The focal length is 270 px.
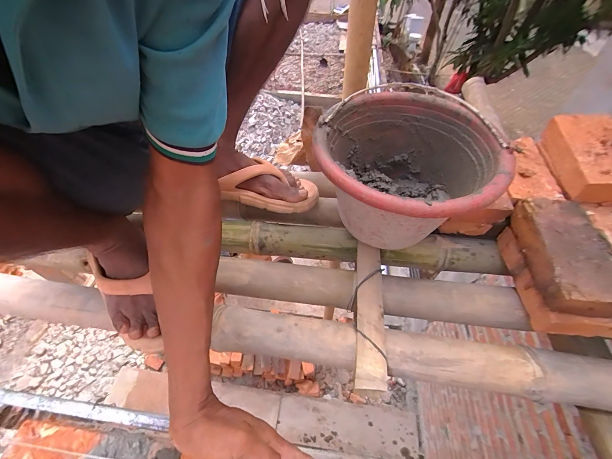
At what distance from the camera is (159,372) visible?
2.054 meters

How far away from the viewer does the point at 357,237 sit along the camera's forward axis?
43.3cm

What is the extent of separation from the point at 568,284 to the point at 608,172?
19.0 cm

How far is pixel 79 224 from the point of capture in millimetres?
295

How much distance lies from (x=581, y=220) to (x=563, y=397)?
228 mm

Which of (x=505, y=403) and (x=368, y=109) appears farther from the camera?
(x=505, y=403)

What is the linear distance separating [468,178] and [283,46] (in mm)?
330

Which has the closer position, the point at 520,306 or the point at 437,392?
the point at 520,306

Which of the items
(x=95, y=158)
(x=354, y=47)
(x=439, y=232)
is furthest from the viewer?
(x=354, y=47)

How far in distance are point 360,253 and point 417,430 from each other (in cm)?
214.9

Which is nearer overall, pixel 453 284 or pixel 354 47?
pixel 453 284

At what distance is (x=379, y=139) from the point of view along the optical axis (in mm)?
477

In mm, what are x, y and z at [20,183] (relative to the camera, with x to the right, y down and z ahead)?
(-216, -35, 202)

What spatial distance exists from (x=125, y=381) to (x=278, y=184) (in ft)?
7.962

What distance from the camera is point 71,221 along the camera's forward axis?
279 mm

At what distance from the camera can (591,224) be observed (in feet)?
1.173

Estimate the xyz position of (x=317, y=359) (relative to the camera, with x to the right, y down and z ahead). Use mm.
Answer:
(16, 177, 362)

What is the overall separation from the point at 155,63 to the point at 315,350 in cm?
35.4

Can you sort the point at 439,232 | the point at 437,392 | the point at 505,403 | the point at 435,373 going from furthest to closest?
the point at 437,392
the point at 505,403
the point at 439,232
the point at 435,373

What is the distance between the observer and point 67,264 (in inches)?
18.08

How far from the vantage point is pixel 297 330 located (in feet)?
1.235

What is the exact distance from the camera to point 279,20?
354 millimetres

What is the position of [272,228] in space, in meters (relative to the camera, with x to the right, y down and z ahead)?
(-0.059, -0.001, 0.474)
